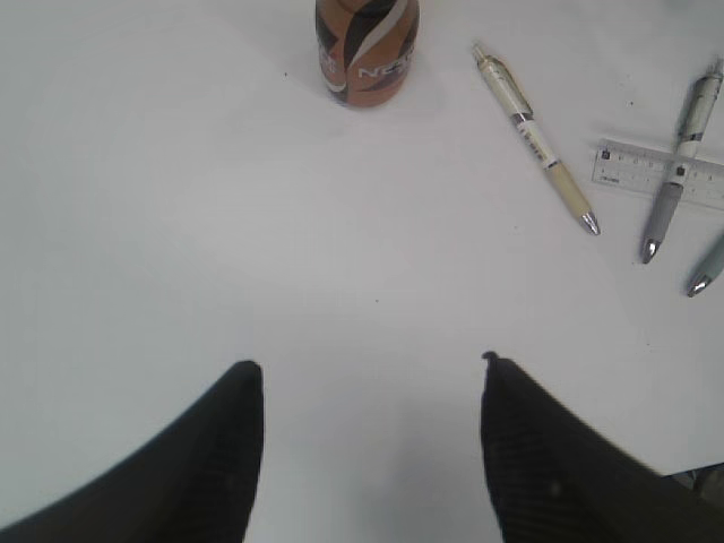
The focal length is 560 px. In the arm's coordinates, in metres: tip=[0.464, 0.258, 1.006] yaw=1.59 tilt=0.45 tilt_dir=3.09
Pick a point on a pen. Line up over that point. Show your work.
Pen: at (493, 70)
Going straight down, the gripper lands at: (355, 334)
Gap right in the picture ≈ 0.088 m
Gap up in the picture ≈ 0.174 m
Picture right, in the arm's axes = (cos(yaw), sin(yaw)) = (cos(1.59), sin(1.59)) = (-0.019, 1.000)
Picture up, in the arm's axes = (-sin(yaw), cos(yaw)) = (-1.000, -0.019)
Move = gap right × picture right + gap up × picture up = 0.088 × (-0.019, 1.000) + 0.174 × (-1.000, -0.019) = (-0.176, 0.085) m
Target = tip + move = (0.464, 0.258) + (-0.176, 0.085) = (0.288, 0.343) m
Length of the move = √((-0.176)² + 0.085²) = 0.195 m
Already lined up (within 0.02 m)? 0.195 ≥ 0.02, so no
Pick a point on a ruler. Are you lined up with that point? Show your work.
Ruler: at (627, 166)
Going straight down, the gripper lands at: (355, 334)
Gap right in the picture ≈ 0.179 m
Gap up in the picture ≈ 0.113 m
Picture right, in the arm's axes = (cos(yaw), sin(yaw)) = (cos(1.59), sin(1.59)) = (-0.019, 1.000)
Picture up, in the arm's axes = (-sin(yaw), cos(yaw)) = (-1.000, -0.019)
Move = gap right × picture right + gap up × picture up = 0.179 × (-0.019, 1.000) + 0.113 × (-1.000, -0.019) = (-0.116, 0.177) m
Target = tip + move = (0.464, 0.258) + (-0.116, 0.177) = (0.348, 0.435) m
Length of the move = √((-0.116)² + 0.177²) = 0.212 m
Lined up (within 0.02 m)? 0.212 ≥ 0.02, so no
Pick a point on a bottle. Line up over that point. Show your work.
Bottle: at (365, 36)
Going straight down, the gripper lands at: (355, 334)
Gap right in the picture ≈ 0.002 m
Gap up in the picture ≈ 0.154 m
Picture right, in the arm's axes = (cos(yaw), sin(yaw)) = (cos(1.59), sin(1.59)) = (-0.019, 1.000)
Picture up, in the arm's axes = (-sin(yaw), cos(yaw)) = (-1.000, -0.019)
Move = gap right × picture right + gap up × picture up = 0.002 × (-0.019, 1.000) + 0.154 × (-1.000, -0.019) = (-0.154, -0.001) m
Target = tip + move = (0.464, 0.258) + (-0.154, -0.001) = (0.310, 0.257) m
Length of the move = √((-0.154)² + (-0.001)²) = 0.154 m
Already lined up (within 0.02 m)? 0.154 ≥ 0.02, so no
